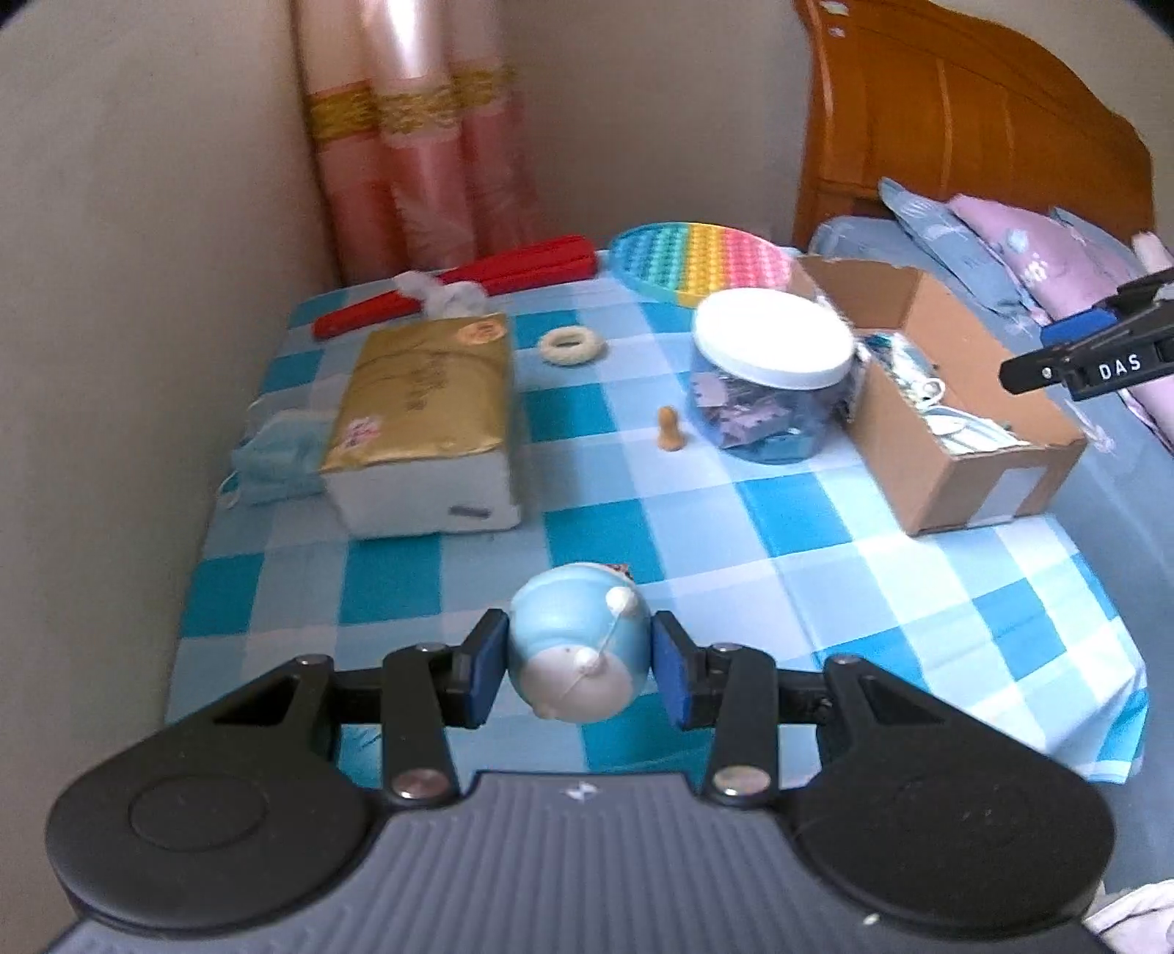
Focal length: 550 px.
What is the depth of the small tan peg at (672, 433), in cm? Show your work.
Physical span ~ 2.8 cm
Edge pixels: (672, 406), (672, 451)
Span in pixels = 451 - 406 = 45 px
Distance from the camera = focal length * physical span / span in pixels = 550 * 2.8 / 45 = 34.2 cm
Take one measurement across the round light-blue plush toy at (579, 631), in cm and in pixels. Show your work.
Physical span ~ 4.4 cm
Edge pixels: (578, 724), (580, 562)
Span in pixels = sqrt((580 - 578)**2 + (724 - 562)**2) = 162 px
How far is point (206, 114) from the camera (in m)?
0.268
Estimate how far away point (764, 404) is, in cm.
29.6
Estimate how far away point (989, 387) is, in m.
0.321
